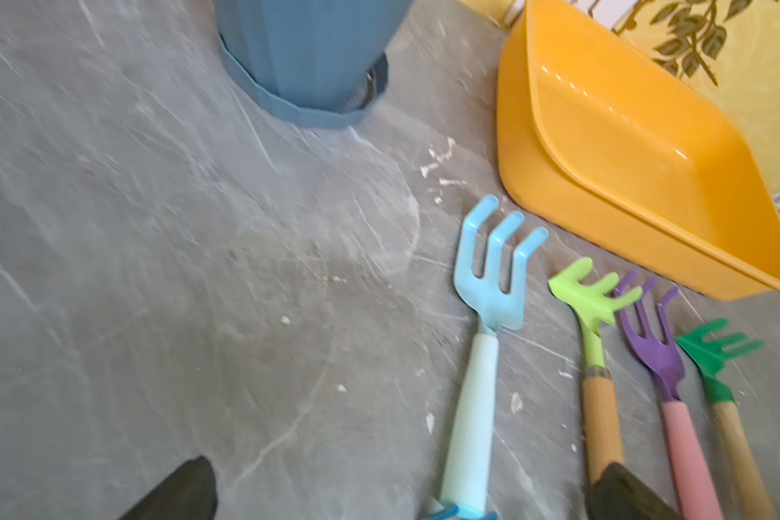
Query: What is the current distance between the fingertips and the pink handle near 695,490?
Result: 32.1 centimeters
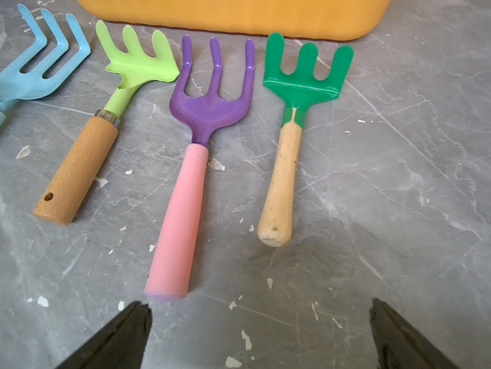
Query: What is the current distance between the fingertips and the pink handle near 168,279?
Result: 7.0 centimeters
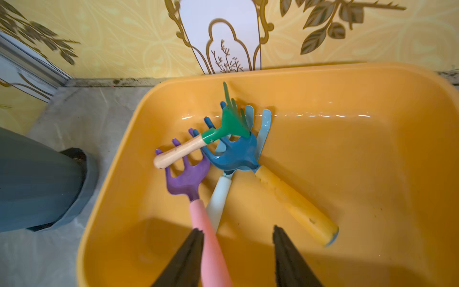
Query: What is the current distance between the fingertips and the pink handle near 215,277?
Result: 7.3 centimeters
